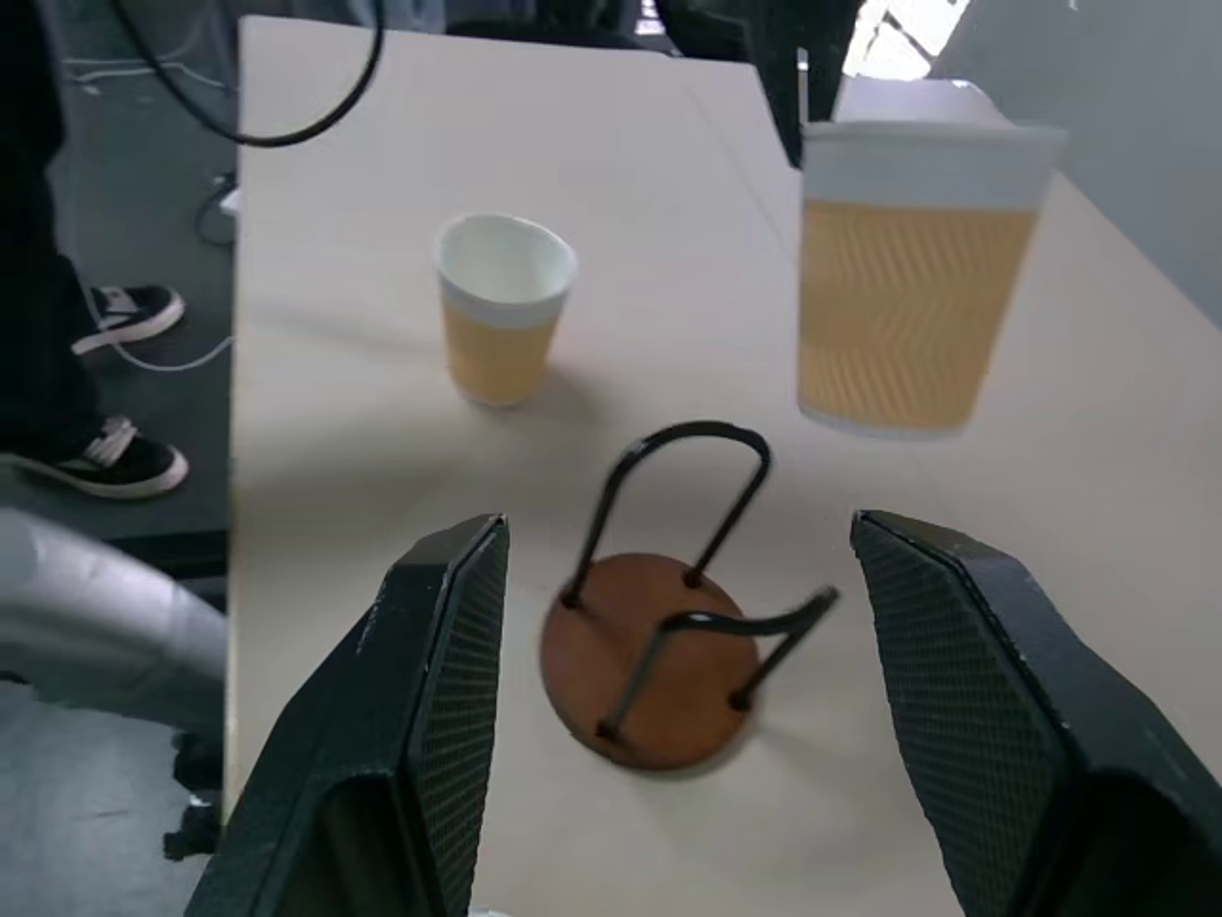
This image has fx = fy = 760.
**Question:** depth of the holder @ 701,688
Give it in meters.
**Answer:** 0.351 m

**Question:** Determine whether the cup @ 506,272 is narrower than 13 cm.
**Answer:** yes

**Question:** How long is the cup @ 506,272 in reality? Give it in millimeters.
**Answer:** 101 mm

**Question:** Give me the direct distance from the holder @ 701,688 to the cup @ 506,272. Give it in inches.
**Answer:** 9.4 in

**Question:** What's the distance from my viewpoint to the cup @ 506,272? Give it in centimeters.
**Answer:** 41.4 cm

